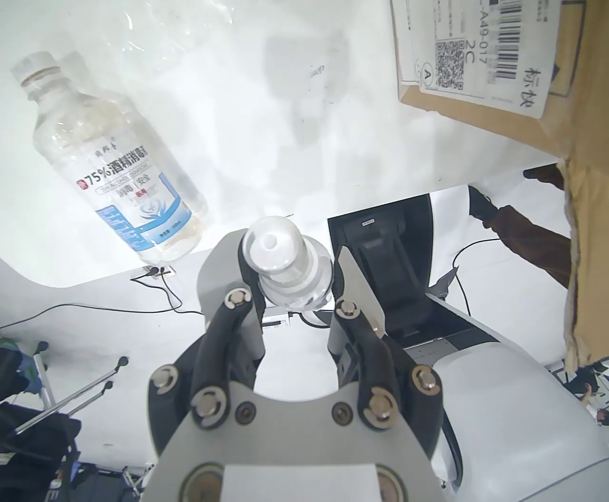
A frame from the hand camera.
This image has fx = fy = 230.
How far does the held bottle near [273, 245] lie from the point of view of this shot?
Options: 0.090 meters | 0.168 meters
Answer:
0.090 meters
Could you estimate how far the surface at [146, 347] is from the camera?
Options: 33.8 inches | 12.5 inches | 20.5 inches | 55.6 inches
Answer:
55.6 inches
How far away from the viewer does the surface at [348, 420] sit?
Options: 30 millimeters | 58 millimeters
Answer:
58 millimeters
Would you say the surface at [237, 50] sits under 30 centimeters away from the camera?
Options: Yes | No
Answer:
Yes
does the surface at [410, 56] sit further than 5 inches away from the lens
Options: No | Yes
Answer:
Yes
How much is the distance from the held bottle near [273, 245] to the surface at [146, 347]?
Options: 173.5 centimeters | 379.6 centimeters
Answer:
173.5 centimeters
